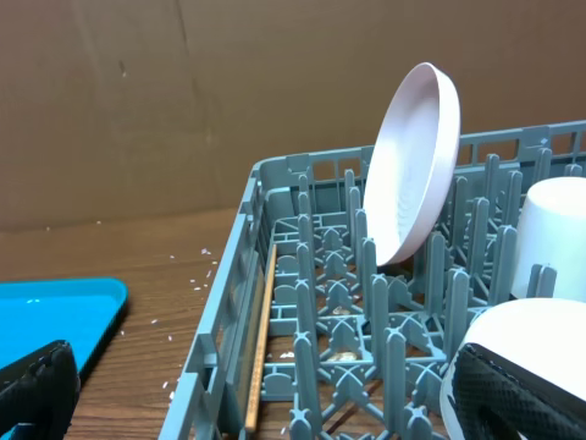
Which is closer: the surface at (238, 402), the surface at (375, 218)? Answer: surface at (238, 402)
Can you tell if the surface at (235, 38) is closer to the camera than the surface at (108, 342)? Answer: No
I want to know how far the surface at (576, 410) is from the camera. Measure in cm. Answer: 6.6
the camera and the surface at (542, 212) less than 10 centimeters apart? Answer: No
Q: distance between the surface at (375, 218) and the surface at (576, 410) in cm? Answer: 35.5
